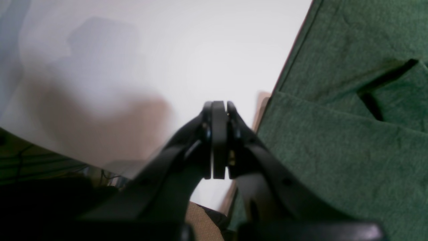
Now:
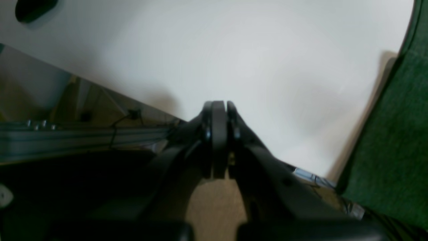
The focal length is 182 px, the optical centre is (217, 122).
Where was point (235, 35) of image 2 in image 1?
[132, 66]
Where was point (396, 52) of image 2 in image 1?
[270, 92]
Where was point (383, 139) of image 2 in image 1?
hidden
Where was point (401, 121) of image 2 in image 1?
[273, 153]
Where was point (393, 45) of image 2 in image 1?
[266, 86]
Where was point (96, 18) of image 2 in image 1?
out of view
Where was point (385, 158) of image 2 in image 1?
hidden
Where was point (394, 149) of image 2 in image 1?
hidden
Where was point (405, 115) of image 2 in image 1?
[277, 148]
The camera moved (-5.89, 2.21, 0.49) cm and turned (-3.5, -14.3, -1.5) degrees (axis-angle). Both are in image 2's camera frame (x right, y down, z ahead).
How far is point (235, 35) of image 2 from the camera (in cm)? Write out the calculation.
Match in image 1: (132, 66)
Lens distortion: small
Corrected for the turn = (132, 66) rotated by (3.5, 14.3, 1.5) degrees = (183, 57)
Shift in x = 183 - 235 = -52 px
Pixels from centre = 183 - 217 = -34 px
Depth = (focal length * move right - pixels from centre * move ahead) / shift = (182 * (-5.89) - (-34) * 0.49) / (-52) = (-1071.98 - (-16.66)) / (-52) = -1055.32 / (-52) = 20.3 cm
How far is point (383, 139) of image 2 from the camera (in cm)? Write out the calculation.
Match in image 1: hidden, so can't triangulate
Estimated depth ≈ 14.9 cm
